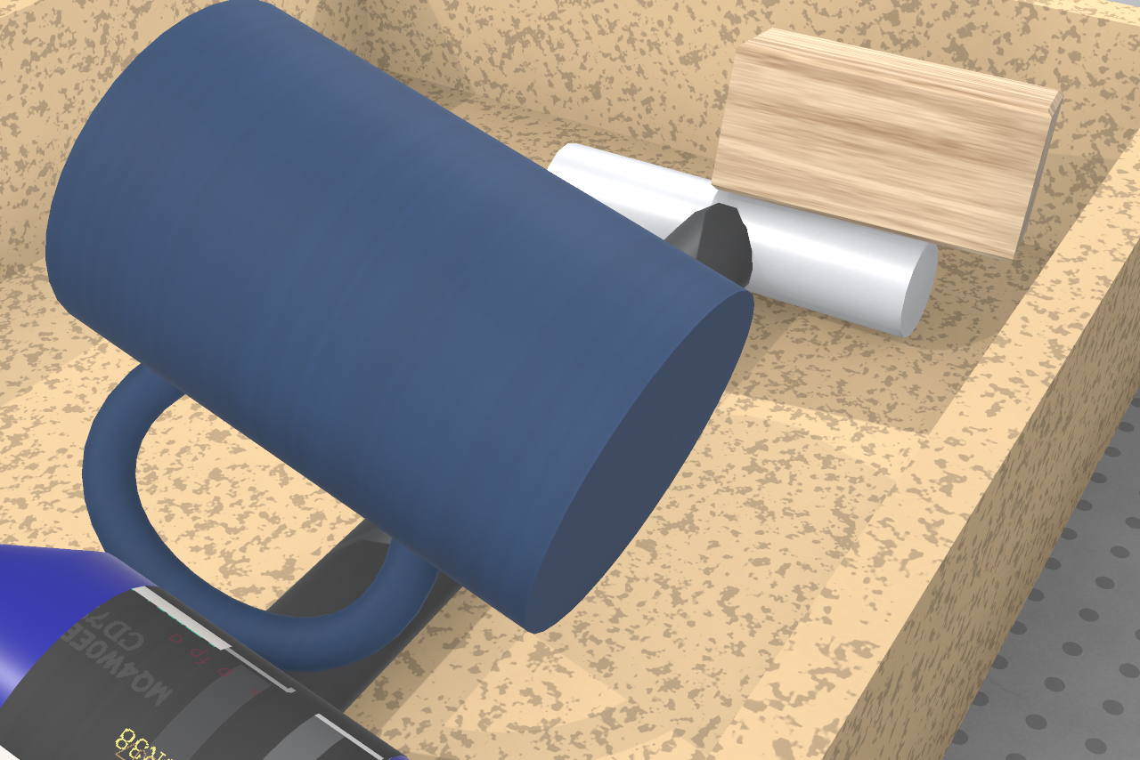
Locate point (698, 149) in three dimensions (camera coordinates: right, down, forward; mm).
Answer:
(41, -75, 515)

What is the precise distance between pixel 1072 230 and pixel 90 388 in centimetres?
24.1

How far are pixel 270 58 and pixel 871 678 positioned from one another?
147mm

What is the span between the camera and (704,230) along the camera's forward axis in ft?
1.40

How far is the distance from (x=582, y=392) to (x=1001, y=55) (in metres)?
0.25

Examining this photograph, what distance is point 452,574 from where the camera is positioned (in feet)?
0.90

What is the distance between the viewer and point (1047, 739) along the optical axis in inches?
12.50

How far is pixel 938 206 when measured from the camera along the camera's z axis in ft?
1.36

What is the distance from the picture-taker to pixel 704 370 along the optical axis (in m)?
0.28

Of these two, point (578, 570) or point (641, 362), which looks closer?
point (641, 362)

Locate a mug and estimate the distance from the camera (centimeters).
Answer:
[378,326], 25.8 centimeters

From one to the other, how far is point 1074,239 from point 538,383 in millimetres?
138

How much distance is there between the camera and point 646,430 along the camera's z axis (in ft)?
0.88

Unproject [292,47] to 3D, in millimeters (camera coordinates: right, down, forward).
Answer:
(-49, -59, 285)

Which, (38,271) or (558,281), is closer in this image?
(558,281)

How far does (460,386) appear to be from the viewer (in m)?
0.25

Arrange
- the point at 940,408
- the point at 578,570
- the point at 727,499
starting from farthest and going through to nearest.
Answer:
the point at 940,408 > the point at 727,499 > the point at 578,570

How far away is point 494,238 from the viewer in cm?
26.1
